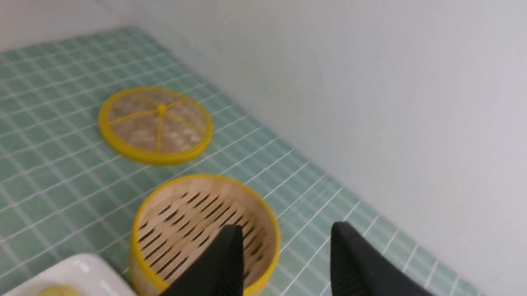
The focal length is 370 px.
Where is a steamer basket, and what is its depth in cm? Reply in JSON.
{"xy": [200, 202], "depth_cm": 65.8}
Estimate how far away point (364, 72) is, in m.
0.699
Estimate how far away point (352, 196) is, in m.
0.845
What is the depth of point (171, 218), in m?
0.616
